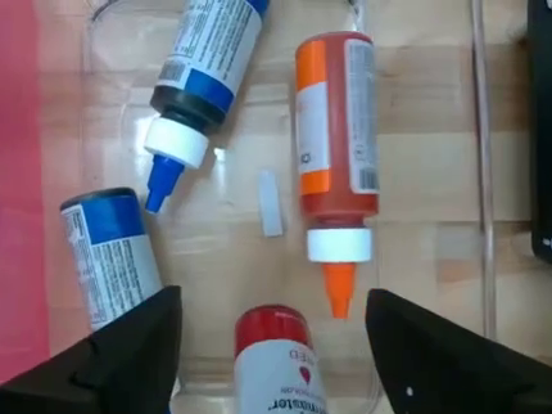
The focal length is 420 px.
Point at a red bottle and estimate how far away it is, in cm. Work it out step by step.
Position in the image: (284, 385)
Endpoints: (235, 385), (321, 383)
Span in the image = sqrt((321 - 235)^2 + (385 - 383)^2) = 86 px
Physical span ≈ 3.2 cm
Distance = focal length * physical span / span in the image = 420 * 3.2 / 86 = 15.6 cm
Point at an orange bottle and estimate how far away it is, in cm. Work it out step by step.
Position in the image: (331, 129)
Endpoints: (332, 33), (341, 318)
Span in the image = sqrt((341 - 332)^2 + (318 - 33)^2) = 285 px
Physical span ≈ 12.0 cm
Distance = focal length * physical span / span in the image = 420 * 12.0 / 285 = 17.7 cm
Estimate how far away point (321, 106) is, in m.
0.17
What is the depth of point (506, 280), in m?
0.20
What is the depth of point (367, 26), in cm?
21.1
